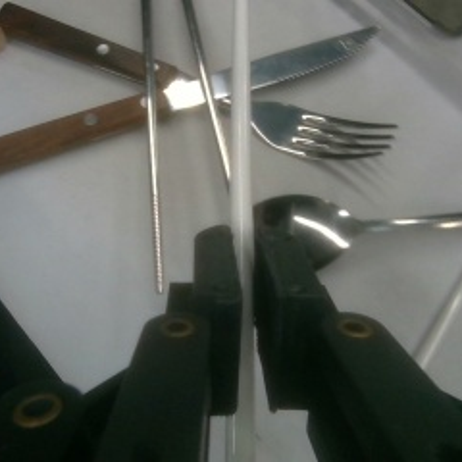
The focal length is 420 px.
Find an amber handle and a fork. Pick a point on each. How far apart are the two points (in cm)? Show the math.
Amber handle: pixel (39, 141), depth ≈ 19.3 cm
Fork: pixel (312, 135), depth ≈ 19.6 cm
Difference across the image ≈ 12.7 cm
Depth difference = 19.6 - 19.3 = 0.3 cm
Total distance = sqrt(difference across the image^2 + depth difference^2) = sqrt(12.7^2 + 0.3^2) = 12.7 cm
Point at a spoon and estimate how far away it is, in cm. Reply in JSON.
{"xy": [320, 224], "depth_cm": 18.0}
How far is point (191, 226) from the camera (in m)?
0.192
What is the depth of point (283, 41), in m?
0.211
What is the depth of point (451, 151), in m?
0.195
